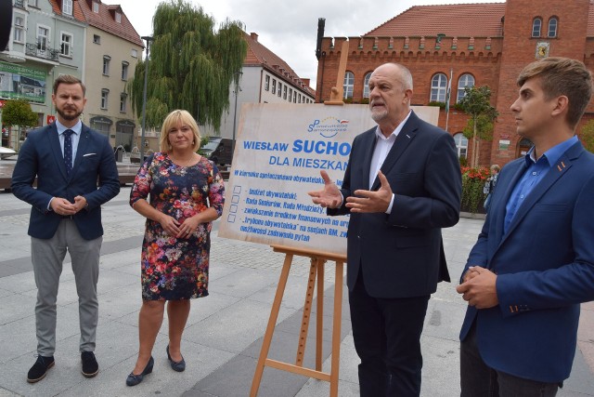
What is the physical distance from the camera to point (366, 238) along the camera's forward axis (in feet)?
8.14

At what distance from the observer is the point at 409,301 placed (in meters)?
2.46

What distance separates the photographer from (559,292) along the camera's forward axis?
160cm

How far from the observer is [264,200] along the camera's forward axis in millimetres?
3371

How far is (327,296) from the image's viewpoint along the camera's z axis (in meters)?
5.75

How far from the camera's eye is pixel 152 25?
29875mm

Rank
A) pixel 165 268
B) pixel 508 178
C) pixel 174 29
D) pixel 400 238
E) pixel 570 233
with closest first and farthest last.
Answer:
pixel 570 233 < pixel 508 178 < pixel 400 238 < pixel 165 268 < pixel 174 29

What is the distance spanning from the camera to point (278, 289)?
3227 millimetres

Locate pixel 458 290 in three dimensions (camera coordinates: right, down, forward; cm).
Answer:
(61, 35, 183)

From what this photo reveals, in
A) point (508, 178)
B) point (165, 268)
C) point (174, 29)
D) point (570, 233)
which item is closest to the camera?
point (570, 233)

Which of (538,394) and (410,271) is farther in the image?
(410,271)

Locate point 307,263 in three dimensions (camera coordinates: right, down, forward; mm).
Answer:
(162, 986, 7348)

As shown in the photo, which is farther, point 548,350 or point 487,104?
point 487,104

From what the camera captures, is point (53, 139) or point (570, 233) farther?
point (53, 139)

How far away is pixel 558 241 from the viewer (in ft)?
5.46

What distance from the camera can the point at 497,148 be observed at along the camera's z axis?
34250 mm

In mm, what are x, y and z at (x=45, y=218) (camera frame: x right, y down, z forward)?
(-1701, 132, 3268)

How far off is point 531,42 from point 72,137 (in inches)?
1475

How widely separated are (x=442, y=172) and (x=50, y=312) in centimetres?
277

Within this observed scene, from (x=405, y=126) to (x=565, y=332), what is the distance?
1.22 meters

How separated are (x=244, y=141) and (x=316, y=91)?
36.8m

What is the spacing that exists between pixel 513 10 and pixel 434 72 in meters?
6.73

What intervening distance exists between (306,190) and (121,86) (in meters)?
44.1
